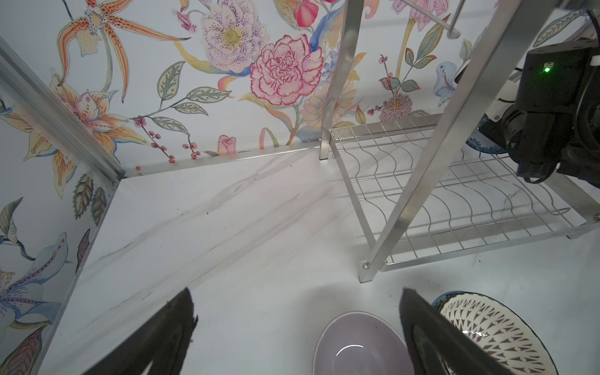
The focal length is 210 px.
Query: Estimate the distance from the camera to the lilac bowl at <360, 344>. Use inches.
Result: about 11.2 inches
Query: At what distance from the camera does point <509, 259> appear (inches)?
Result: about 13.9 inches
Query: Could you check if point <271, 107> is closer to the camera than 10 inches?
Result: no
